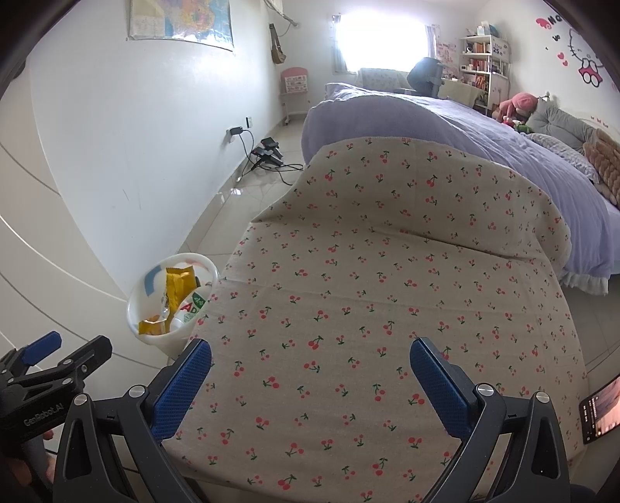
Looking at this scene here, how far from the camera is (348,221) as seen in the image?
15.52 inches

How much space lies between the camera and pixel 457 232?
0.320 meters

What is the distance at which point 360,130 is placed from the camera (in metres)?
0.312

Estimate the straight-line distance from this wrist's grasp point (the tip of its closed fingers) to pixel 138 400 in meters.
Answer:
0.095

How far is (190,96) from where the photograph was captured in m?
0.728

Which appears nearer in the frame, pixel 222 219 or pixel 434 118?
pixel 434 118

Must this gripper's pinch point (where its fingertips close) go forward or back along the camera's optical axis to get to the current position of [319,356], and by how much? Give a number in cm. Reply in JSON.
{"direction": "forward", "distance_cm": 11.9}

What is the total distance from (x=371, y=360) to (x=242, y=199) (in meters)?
1.134

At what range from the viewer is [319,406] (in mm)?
209

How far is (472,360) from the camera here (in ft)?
0.713

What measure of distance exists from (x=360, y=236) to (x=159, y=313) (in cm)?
41.3

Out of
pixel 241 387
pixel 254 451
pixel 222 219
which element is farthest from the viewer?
pixel 222 219

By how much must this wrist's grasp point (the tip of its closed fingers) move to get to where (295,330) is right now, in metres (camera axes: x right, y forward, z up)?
(-0.020, 0.143, -0.032)

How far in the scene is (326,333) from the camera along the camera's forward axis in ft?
0.876

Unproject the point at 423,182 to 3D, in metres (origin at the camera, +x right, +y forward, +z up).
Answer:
(0.159, 0.297, 0.128)

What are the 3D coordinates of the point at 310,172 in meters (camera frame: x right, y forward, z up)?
(-0.002, 0.349, 0.155)

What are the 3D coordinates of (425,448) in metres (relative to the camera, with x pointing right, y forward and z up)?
(0.109, 0.163, -0.170)

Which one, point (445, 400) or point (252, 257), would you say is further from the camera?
point (252, 257)

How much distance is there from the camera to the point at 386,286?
12.05 inches

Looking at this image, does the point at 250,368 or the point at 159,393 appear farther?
the point at 250,368

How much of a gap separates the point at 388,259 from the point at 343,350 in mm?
160

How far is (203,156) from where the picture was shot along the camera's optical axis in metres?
0.931

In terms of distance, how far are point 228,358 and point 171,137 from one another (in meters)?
0.859

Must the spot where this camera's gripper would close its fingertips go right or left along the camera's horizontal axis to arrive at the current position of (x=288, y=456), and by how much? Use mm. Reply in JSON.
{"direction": "left", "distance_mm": 23}

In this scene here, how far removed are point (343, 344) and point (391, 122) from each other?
1.038ft

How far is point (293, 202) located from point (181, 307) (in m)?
0.250

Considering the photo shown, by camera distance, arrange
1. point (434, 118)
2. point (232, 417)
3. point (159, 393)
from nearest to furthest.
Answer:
point (159, 393), point (232, 417), point (434, 118)
